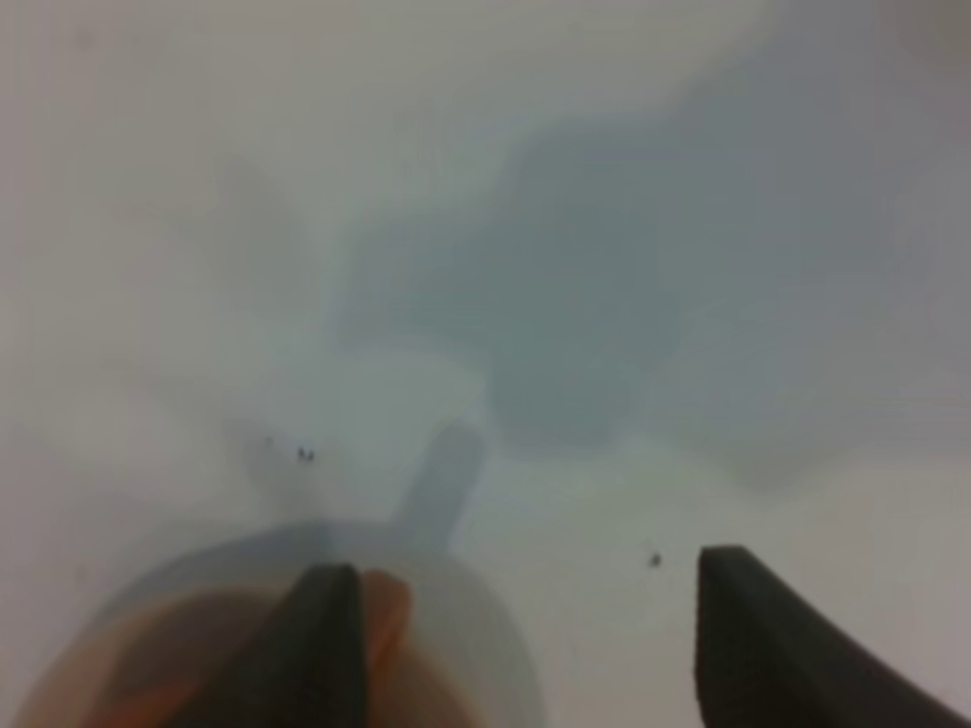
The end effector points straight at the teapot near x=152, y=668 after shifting 7.1 centimeters to the left and 6.1 centimeters down.
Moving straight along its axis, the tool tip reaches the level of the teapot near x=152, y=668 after 5.9 centimeters.
